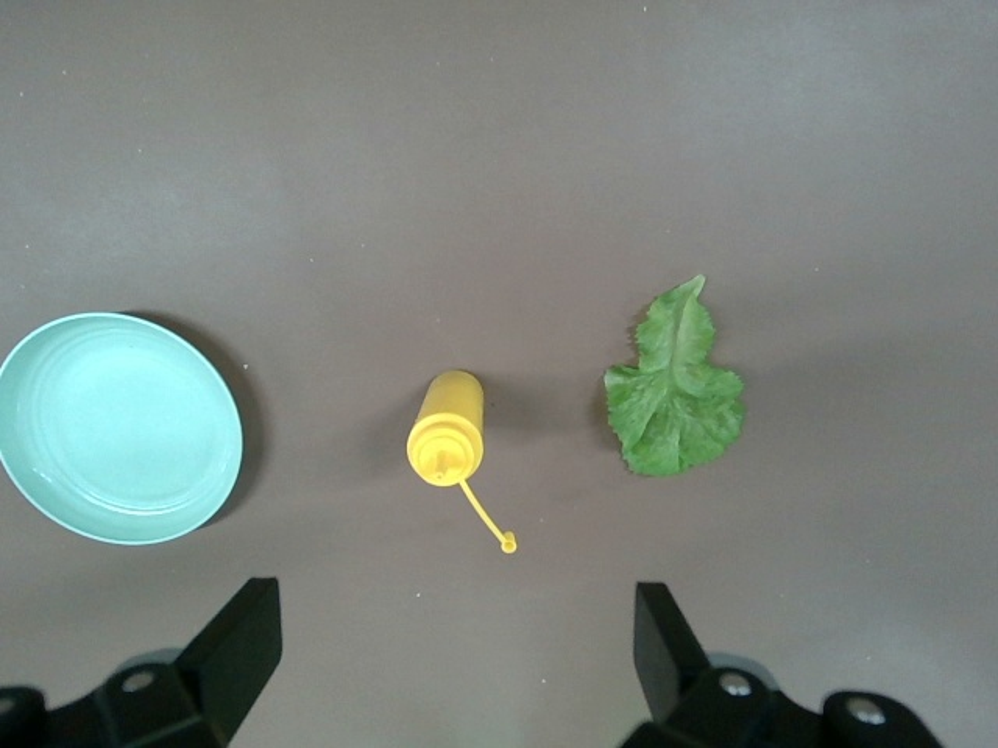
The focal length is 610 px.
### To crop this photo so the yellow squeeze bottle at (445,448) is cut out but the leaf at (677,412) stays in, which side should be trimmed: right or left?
left

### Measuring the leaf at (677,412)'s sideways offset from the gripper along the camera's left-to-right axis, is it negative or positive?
positive

